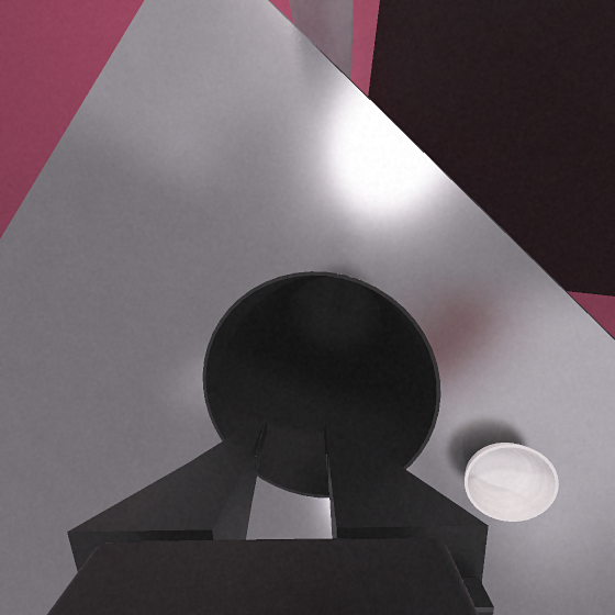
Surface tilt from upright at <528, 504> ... 30 degrees
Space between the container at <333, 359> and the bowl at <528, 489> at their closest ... 14.0 centimetres
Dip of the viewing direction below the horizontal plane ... 78 degrees
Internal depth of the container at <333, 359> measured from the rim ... 16.1 centimetres
